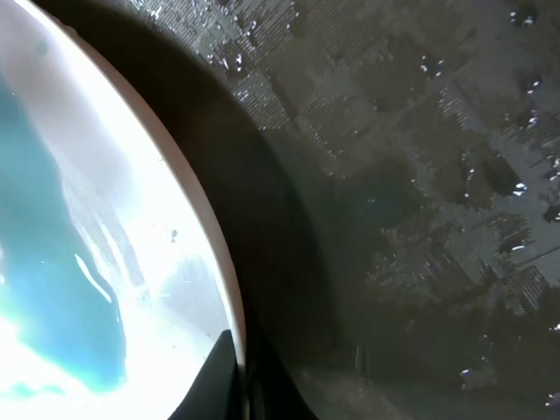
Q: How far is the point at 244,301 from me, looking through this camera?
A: ~9.6 centimetres
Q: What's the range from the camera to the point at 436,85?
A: ~6.9 centimetres
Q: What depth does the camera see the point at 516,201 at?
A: ~7.2 centimetres
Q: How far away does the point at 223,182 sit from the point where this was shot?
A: ~8.6 centimetres
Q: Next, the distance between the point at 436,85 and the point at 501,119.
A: ~1.2 centimetres
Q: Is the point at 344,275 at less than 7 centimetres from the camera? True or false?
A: False
